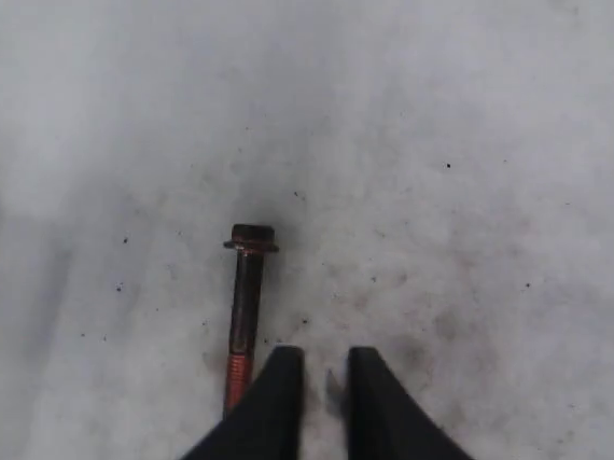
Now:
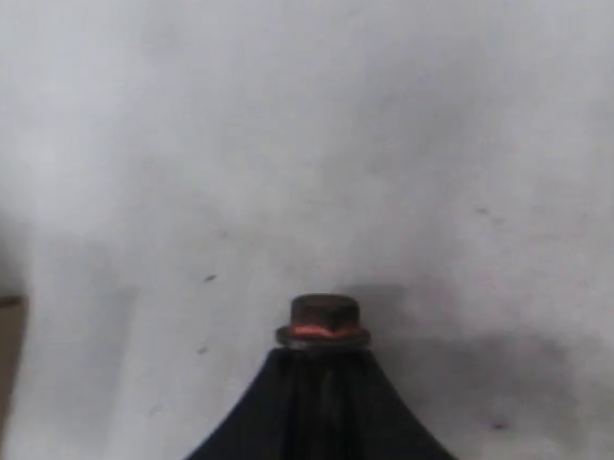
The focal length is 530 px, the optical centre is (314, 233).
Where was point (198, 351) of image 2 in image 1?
[116, 291]
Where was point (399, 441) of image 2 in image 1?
on the gripper
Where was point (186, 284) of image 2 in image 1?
[107, 246]
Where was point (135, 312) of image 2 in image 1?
[69, 267]
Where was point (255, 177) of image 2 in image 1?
[155, 173]
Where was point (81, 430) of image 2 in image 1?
[26, 355]
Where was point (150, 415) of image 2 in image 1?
[80, 338]
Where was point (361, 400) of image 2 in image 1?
on the gripper
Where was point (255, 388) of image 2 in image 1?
on the gripper
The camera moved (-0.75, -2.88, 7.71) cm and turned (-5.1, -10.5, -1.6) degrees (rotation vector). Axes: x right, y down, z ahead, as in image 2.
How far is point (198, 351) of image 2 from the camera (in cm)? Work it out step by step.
Same point in image 1: (116, 291)
Lens distortion: small
With the camera's turn undone = (116, 291) rotated by (5.1, 10.5, 1.6) degrees = (221, 238)
Parallax in y = 238 − 351 = -113 px
Pixels from centre = 238 − 233 = 5 px
Depth = (focal length × move down − pixels from centre × move ahead) ÷ parallax = (530 × (-2.88) − 5 × 7.71) ÷ (-113) = (-1526.4 − 38.55) ÷ (-113) = -1564.95 ÷ (-113) = 13.8 cm
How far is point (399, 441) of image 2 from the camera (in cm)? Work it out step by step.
Same point in image 1: it moves with the camera, so can't triangulate
Depth by eye ≈ 7.8 cm
